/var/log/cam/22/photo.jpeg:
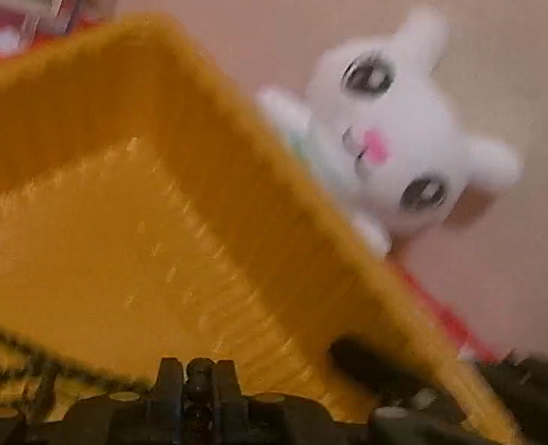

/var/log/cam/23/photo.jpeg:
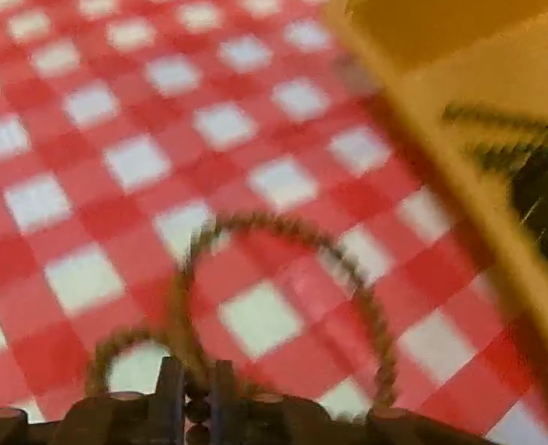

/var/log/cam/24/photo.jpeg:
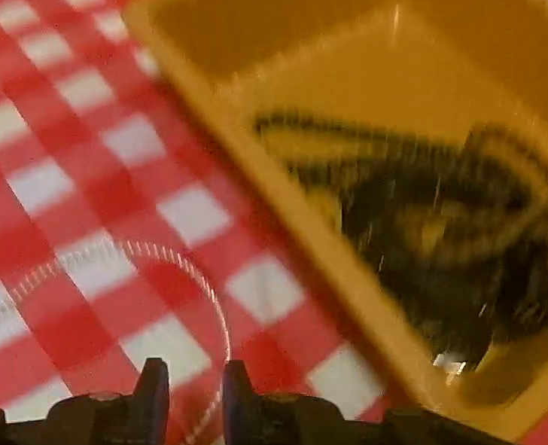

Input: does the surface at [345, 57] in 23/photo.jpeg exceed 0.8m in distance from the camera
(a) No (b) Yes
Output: a
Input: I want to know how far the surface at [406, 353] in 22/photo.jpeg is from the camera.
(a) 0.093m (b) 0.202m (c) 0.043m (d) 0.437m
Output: b
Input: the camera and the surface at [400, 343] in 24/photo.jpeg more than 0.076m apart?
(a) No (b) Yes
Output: b
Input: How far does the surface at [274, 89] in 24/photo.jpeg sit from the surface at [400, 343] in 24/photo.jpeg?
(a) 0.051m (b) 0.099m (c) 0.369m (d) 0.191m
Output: d
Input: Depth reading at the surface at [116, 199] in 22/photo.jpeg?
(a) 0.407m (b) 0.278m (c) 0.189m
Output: b
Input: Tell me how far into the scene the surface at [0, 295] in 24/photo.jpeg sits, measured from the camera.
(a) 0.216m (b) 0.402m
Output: a
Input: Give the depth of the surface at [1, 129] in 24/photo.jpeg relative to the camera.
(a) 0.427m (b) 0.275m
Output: b
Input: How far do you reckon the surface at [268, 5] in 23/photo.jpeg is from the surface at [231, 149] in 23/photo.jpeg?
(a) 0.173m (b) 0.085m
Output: a
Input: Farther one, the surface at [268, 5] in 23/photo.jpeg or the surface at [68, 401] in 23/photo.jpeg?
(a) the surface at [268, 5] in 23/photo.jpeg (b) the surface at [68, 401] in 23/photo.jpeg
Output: a
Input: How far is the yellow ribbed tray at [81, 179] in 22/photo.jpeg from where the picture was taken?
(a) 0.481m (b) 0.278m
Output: b
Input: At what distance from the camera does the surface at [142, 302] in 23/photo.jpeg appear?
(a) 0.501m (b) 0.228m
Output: b
